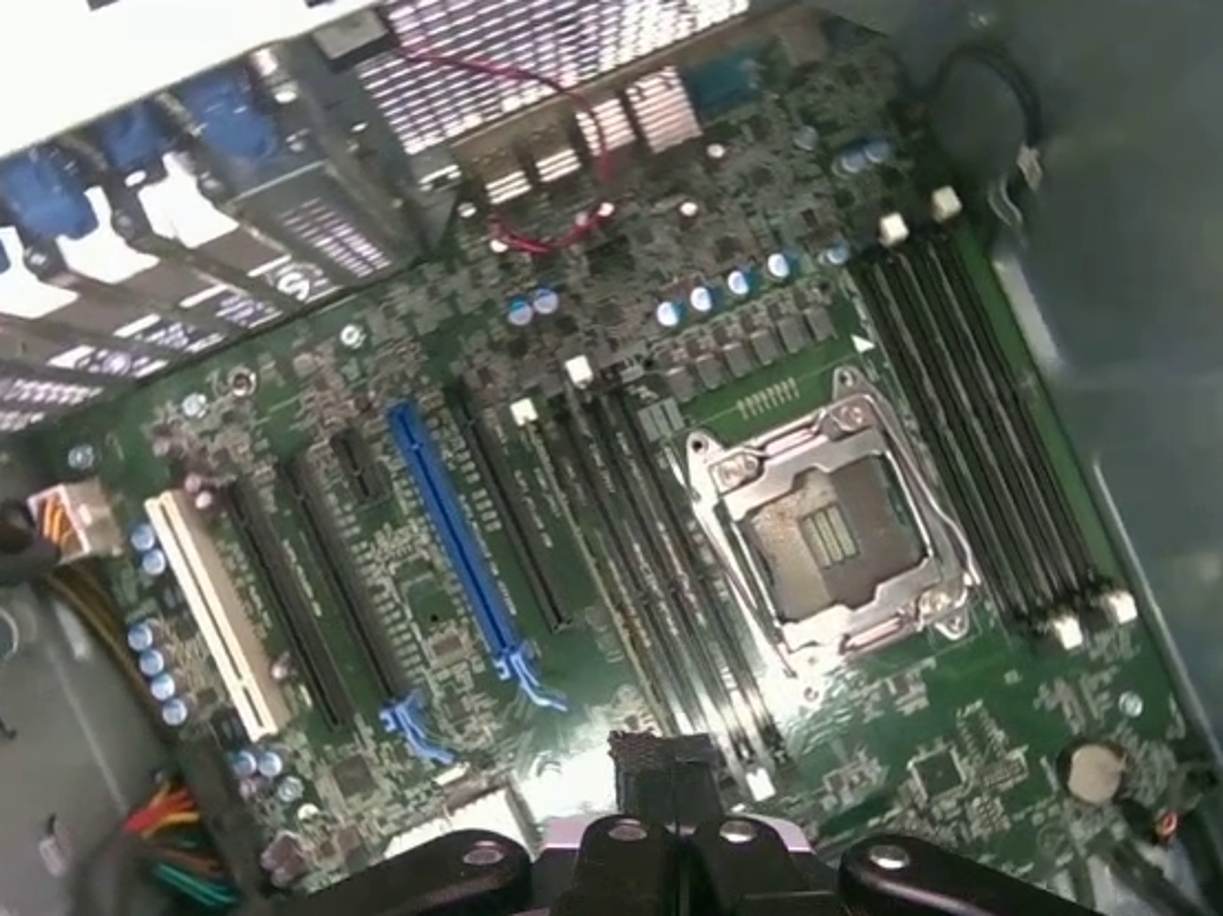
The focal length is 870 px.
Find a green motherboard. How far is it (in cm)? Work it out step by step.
Pixel: (734, 446)
Edges: (242, 792), (1045, 403)
Apparent span = √((1045 − 242)² + (792 − 403)²) = 892 px
Actual span ≈ 30.6 cm
Distance from the camera = focal length × actual span ÷ apparent span = 870 × 30.6 ÷ 892 = 29.8 cm
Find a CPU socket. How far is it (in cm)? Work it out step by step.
Pixel: (826, 519)
Edges: (731, 581), (931, 481)
Apparent span = √((931 − 731)² + (581 − 481)²) = 224 px
Actual span ≈ 7.7 cm
Distance from the camera = focal length × actual span ÷ apparent span = 870 × 7.7 ÷ 224 = 29.9 cm
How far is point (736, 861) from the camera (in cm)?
9.4
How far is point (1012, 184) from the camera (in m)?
0.276
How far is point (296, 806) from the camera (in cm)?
29.6
